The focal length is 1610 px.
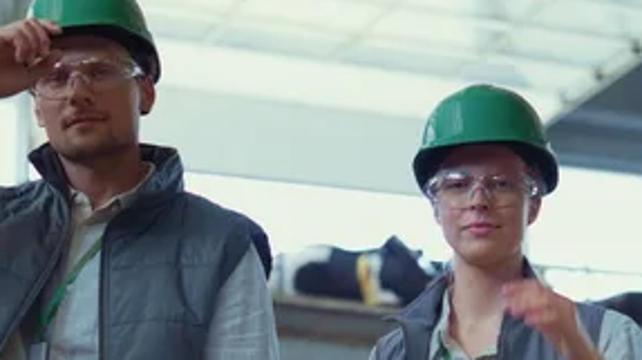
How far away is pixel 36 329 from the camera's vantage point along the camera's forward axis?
2410 mm

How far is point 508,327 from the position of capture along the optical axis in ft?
10.0

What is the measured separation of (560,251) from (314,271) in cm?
813

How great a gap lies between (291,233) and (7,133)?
3.16m

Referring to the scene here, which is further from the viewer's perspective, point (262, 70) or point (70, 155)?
point (262, 70)

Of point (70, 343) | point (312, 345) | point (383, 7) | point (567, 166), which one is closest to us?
point (70, 343)

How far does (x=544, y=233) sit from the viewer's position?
60.8 ft

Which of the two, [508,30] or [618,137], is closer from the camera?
[508,30]

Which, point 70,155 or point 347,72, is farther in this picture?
point 347,72

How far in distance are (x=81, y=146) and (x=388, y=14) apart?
1311 cm

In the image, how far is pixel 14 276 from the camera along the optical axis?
2.41 m

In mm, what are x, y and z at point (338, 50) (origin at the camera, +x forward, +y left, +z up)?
(16228, -177, 1301)

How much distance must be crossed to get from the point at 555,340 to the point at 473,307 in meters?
0.56

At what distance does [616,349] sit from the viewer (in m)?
2.92

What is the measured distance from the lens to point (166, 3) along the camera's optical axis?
588 inches

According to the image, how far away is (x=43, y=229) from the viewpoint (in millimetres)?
2472

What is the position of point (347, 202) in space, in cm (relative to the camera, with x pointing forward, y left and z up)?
(1762, -29, -25)

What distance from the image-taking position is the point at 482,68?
54.4 ft

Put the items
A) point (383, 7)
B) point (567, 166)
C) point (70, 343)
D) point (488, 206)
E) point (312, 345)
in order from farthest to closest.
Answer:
point (567, 166), point (383, 7), point (312, 345), point (488, 206), point (70, 343)

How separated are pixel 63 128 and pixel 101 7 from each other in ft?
0.66

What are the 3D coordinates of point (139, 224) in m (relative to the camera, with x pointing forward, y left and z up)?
(2.47, 0.28, -0.07)

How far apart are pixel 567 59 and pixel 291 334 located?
286 inches

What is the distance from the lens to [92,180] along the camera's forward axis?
8.34 feet
